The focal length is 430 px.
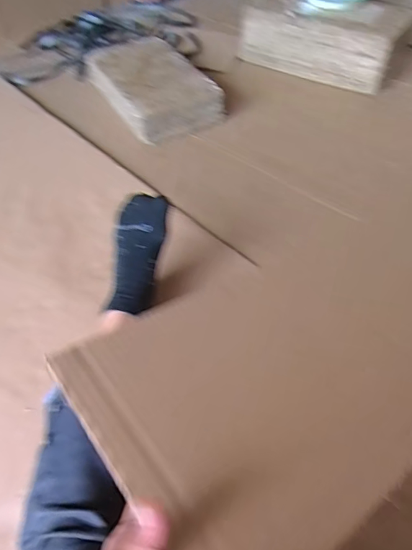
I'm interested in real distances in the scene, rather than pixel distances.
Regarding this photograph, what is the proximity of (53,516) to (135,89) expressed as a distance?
0.895 metres

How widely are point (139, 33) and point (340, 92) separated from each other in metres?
0.648

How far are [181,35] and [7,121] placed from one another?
1.960ft

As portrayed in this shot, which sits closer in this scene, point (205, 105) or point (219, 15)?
point (205, 105)

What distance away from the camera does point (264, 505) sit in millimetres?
328

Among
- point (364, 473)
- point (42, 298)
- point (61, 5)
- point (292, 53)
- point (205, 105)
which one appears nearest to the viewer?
point (364, 473)

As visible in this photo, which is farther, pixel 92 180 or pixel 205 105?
pixel 205 105

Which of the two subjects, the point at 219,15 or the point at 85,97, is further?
the point at 219,15

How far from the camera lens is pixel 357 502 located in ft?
1.094

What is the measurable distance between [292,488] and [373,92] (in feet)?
3.353

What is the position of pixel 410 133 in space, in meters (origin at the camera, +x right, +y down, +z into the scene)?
(0.472, -0.326, 0.998)

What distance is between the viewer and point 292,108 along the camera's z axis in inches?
42.04

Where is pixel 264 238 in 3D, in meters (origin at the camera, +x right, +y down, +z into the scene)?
(0.100, -0.064, 0.748)

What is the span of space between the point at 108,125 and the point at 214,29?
2.004 ft

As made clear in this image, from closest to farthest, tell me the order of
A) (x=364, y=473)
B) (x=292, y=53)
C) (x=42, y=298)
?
(x=364, y=473), (x=42, y=298), (x=292, y=53)

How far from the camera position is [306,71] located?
113.7 centimetres

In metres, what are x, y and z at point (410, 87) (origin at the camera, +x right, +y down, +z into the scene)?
(0.513, -0.471, 1.084)

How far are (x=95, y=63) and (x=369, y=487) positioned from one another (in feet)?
3.708

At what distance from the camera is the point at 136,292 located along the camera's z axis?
636mm

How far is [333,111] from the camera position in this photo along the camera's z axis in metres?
1.059

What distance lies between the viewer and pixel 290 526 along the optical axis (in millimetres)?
316

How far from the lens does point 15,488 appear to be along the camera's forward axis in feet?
1.779

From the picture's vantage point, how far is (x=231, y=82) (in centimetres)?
113.7
